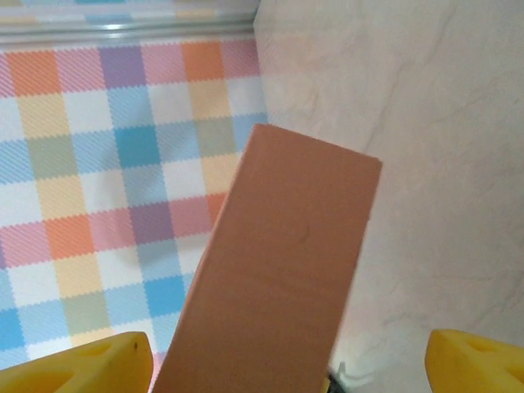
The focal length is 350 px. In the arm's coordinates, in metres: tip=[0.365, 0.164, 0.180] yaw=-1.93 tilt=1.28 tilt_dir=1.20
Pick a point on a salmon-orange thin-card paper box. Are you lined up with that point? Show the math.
Salmon-orange thin-card paper box: pixel (245, 366)
Where the gripper would land if it went straight down: (287, 348)
Error right in the picture ≈ 0.006 m, after correcting for the viewing angle (in raw pixels, the point is left of the landing spot)
Error up in the picture ≈ 0.004 m
Picture right, in the arm's axes = (cos(yaw), sin(yaw)) = (cos(-1.93), sin(-1.93)) = (-0.352, -0.936)
Picture up, in the arm's axes = (-sin(yaw), cos(yaw)) = (0.936, -0.352)
Move = error right × picture right + error up × picture up = 0.006 × (-0.352, -0.936) + 0.004 × (0.936, -0.352) = (0.002, -0.007) m
New position = tip + move = (0.365, 0.164) + (0.002, -0.007) = (0.367, 0.157) m
Length of the move = √(0.002² + (-0.007)²) = 0.007 m
Lined up (within 0.02 m)? 0.007 < 0.02, so yes
